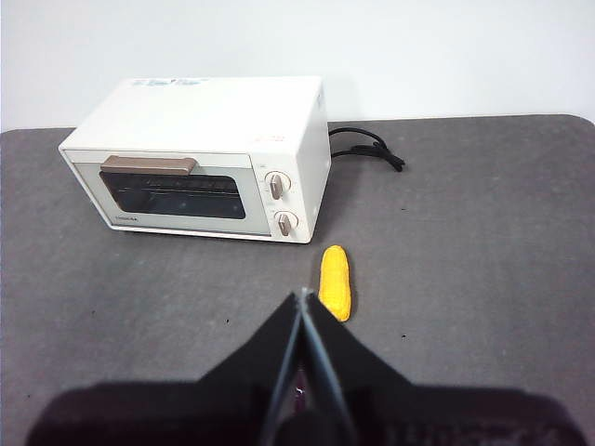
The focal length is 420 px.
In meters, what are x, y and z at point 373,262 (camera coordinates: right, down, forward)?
(0.106, 0.064, 0.653)

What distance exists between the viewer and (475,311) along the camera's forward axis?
0.57 m

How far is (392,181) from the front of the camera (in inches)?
30.67

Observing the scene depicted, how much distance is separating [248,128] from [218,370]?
52.6cm

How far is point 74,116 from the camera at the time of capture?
1.03m

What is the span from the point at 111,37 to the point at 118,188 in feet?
1.35

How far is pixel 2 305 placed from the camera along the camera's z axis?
67.2 centimetres

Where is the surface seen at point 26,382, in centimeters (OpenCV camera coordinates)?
(-38.0, 22.0, 57.1)

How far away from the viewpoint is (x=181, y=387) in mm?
57

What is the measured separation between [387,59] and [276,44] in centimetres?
22.3

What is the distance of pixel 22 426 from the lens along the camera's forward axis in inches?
20.77

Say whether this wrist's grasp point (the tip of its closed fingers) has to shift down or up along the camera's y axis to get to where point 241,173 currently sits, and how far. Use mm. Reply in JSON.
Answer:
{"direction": "up", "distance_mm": 92}

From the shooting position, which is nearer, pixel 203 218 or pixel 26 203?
pixel 203 218

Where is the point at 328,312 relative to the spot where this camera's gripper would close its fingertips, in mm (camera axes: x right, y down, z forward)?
(7, -1, -20)

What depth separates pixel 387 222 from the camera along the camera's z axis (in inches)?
27.93

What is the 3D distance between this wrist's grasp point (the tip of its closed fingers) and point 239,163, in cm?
45.1

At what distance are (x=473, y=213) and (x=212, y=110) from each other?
0.45 meters

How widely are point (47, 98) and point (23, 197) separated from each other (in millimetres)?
281

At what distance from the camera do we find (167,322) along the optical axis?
0.61 m

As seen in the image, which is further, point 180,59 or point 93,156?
point 180,59

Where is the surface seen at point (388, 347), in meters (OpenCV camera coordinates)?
(0.109, 0.165, 0.552)

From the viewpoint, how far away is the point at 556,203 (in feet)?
2.28

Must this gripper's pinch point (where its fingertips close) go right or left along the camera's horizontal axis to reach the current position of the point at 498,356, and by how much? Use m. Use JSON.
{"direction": "right", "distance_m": 0.243}

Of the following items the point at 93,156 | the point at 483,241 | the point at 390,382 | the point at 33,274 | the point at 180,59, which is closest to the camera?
the point at 390,382

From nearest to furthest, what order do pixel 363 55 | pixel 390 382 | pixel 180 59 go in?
1. pixel 390 382
2. pixel 363 55
3. pixel 180 59

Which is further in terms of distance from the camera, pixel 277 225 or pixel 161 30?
pixel 161 30

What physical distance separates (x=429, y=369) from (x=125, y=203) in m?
0.52
